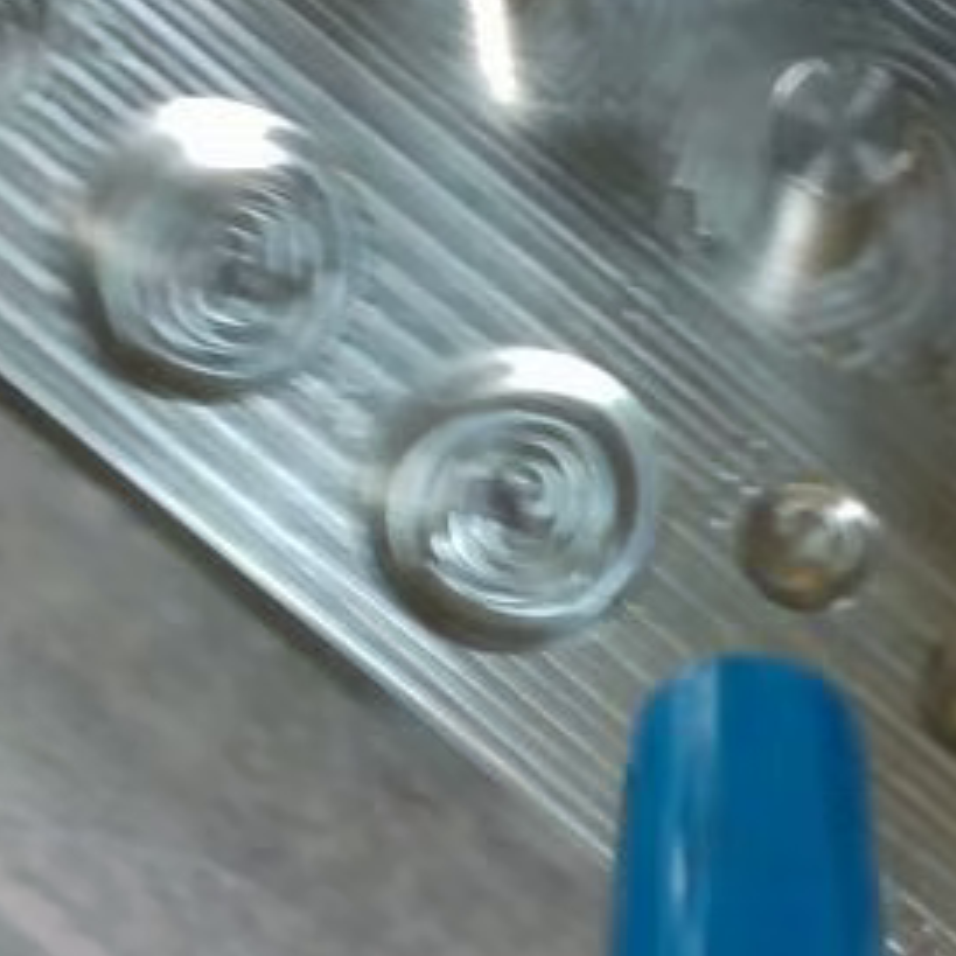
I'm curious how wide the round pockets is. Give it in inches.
1.4 inches

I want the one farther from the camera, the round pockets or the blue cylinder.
The round pockets

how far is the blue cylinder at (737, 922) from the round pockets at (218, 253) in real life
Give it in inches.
7.5 inches

